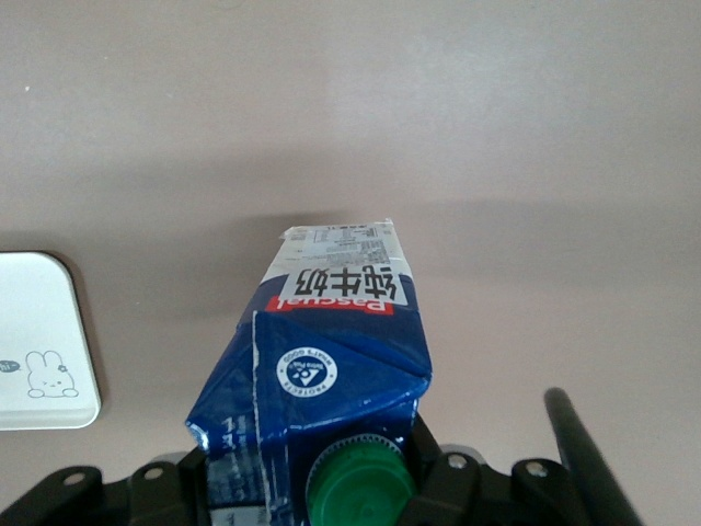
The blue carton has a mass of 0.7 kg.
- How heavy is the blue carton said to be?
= 0.7 kg
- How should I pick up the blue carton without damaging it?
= Grip it gently by its sides and keep it steady, since squeezing hard could crush it.
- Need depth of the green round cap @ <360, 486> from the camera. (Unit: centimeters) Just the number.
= 11.3
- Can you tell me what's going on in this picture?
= A blue and white carton with a green cap sits by a black gripper on a plain pale surface, with a white rounded object bearing a bunny drawing off to the left.
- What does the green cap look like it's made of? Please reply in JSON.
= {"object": "green cap", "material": "plastic"}
